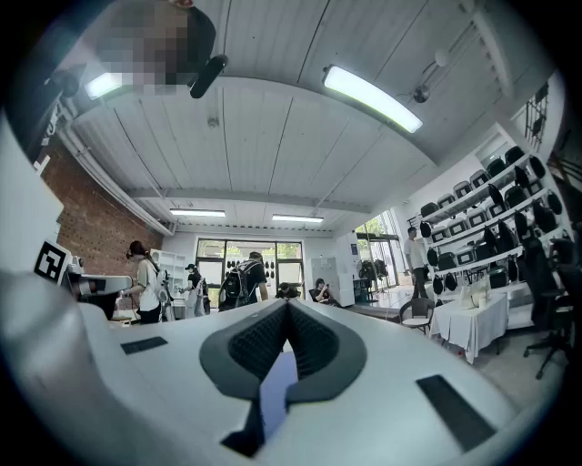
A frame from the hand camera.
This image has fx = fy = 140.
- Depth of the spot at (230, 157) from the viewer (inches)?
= 71.8
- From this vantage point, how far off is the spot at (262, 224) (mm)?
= 4270
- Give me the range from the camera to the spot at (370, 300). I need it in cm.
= 395.6
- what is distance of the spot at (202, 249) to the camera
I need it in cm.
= 403.5
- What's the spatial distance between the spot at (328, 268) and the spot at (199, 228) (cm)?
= 434.8
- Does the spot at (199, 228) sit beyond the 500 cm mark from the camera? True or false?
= false
